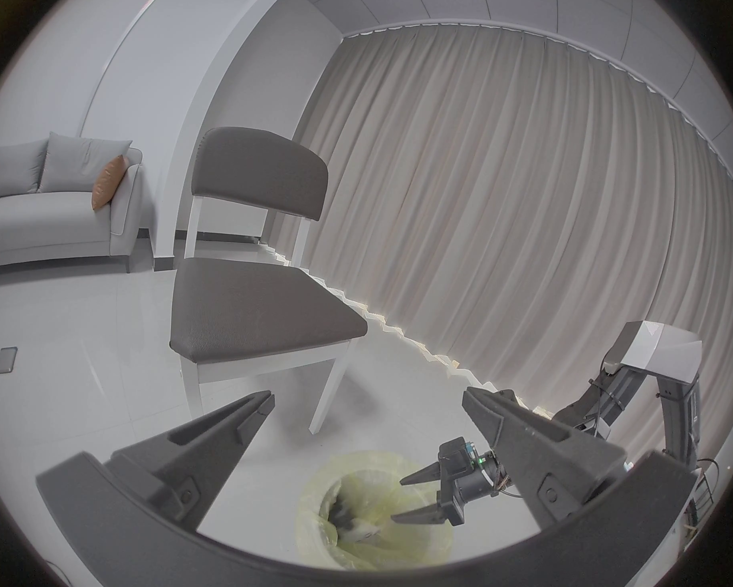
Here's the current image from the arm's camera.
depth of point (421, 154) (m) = 1.350
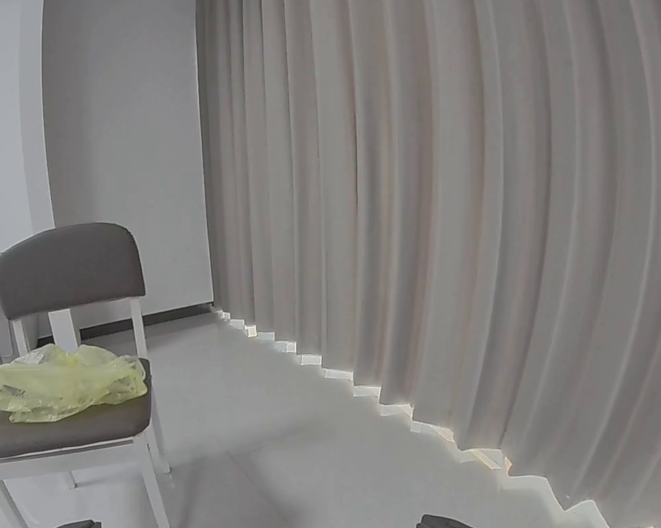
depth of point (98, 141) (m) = 2.083
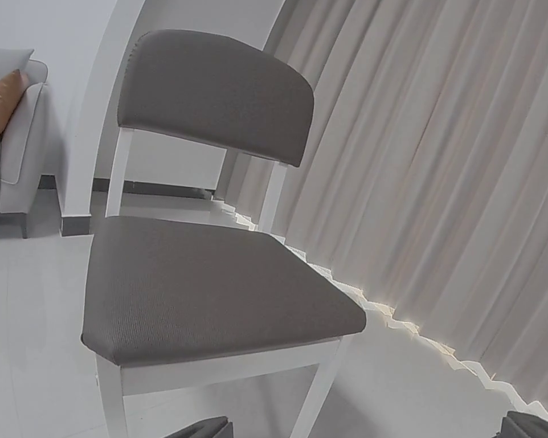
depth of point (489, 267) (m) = 1.054
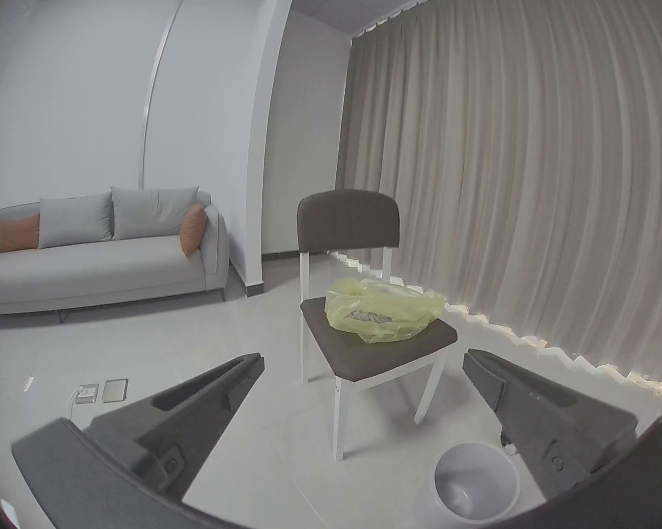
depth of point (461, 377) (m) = 0.896
